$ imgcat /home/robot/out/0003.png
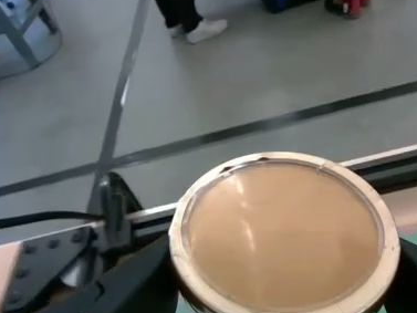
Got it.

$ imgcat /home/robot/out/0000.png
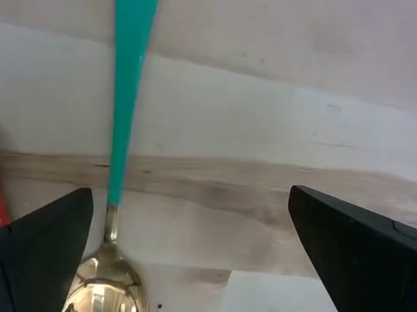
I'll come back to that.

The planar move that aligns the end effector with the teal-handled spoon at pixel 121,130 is 0.029 m left and 0.026 m up.
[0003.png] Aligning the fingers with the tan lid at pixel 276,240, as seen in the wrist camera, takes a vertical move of 0.012 m up.
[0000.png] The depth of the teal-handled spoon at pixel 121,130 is 0.108 m.
